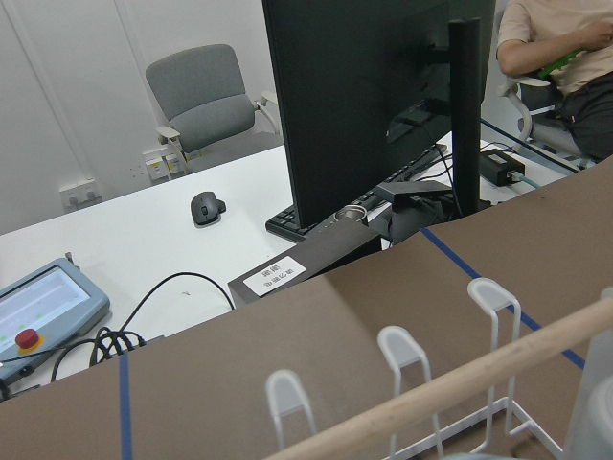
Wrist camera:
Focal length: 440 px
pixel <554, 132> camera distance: 1.7 metres
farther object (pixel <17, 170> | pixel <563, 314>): Pixel <17, 170>
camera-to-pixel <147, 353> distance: 0.5 metres
